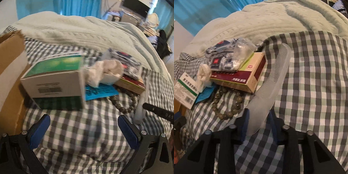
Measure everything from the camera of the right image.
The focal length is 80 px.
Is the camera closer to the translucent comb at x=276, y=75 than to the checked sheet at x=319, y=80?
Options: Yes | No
No
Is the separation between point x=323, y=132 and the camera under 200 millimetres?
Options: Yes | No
Yes
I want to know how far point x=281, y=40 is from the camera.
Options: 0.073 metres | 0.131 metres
0.131 metres
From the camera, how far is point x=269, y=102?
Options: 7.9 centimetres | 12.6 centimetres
12.6 centimetres
